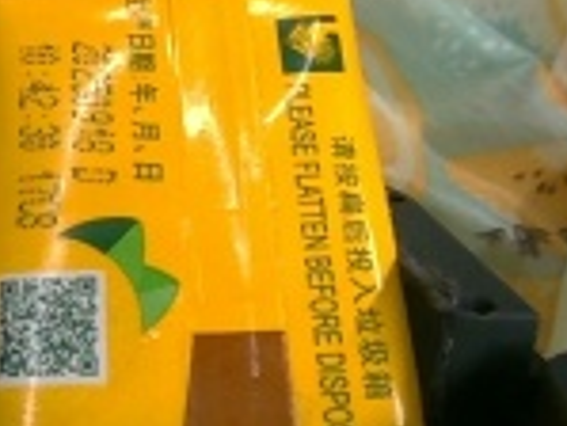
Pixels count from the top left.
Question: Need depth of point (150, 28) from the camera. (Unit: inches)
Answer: I'd estimate 3.5 inches.

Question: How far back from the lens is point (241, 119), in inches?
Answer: Depth: 3.4 inches.

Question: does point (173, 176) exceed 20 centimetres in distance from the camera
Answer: No

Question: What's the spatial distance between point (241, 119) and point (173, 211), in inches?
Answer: ~0.5 inches

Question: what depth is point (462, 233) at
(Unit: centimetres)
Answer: 14.5 centimetres or so.

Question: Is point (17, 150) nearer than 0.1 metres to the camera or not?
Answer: Yes

